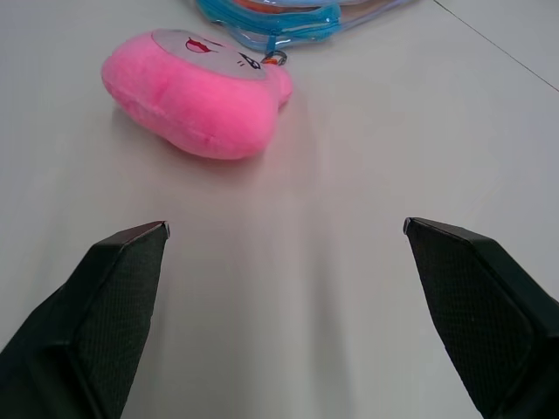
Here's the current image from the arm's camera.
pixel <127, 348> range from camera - 7.2cm
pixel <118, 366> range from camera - 6.8cm
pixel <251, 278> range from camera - 17.4cm
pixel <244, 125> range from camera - 16.6cm
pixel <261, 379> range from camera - 15.1cm
